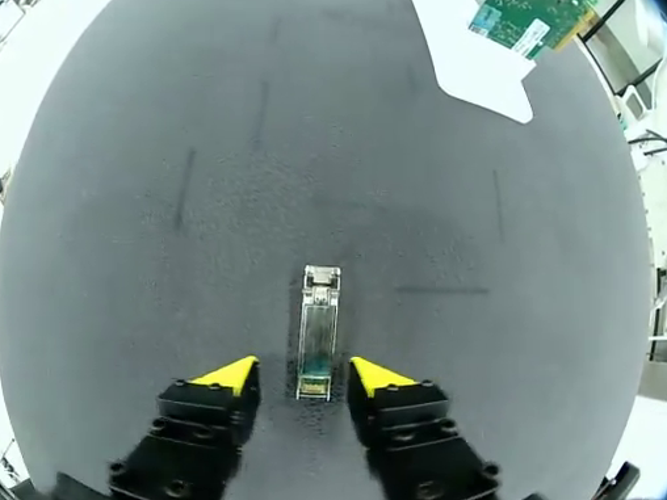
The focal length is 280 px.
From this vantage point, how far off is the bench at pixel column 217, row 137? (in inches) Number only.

4.8

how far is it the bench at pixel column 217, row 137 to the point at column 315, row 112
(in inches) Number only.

2.0

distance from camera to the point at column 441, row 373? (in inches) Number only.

4.6

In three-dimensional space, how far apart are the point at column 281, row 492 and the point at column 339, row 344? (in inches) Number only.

3.4

